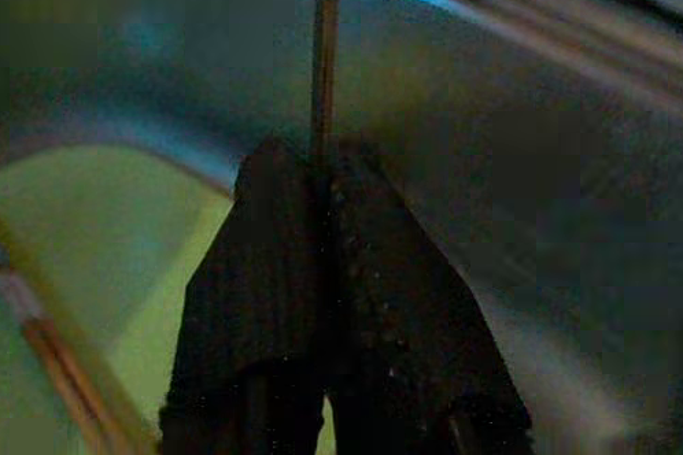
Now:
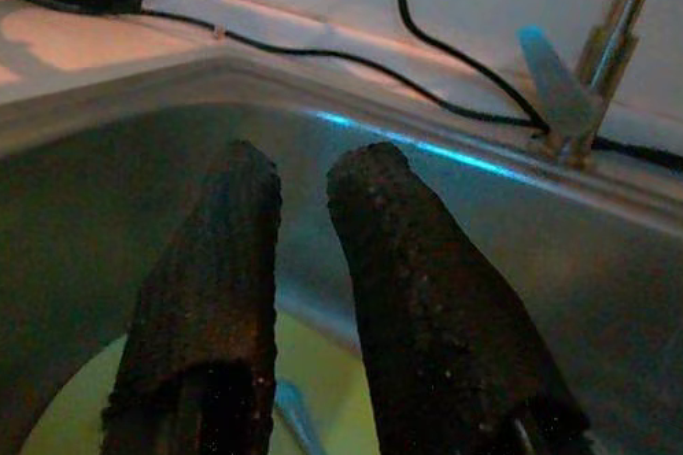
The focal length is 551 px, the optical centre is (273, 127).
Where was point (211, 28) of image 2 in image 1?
out of view
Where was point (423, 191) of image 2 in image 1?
on the gripper
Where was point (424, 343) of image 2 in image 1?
on the gripper
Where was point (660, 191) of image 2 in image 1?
[593, 24]
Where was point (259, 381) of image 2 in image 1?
on the gripper
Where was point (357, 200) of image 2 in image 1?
on the gripper
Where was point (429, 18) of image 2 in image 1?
out of view
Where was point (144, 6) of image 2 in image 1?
out of view
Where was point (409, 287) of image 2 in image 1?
on the gripper
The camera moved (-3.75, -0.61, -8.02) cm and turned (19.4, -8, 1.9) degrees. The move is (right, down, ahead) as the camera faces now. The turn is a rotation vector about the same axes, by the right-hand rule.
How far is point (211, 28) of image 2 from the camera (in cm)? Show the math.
Same point in image 1: out of view, so can't triangulate
Depth ≈ 50.6 cm
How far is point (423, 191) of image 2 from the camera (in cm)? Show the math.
Same point in image 1: it moves with the camera, so can't triangulate
Depth ≈ 8.2 cm
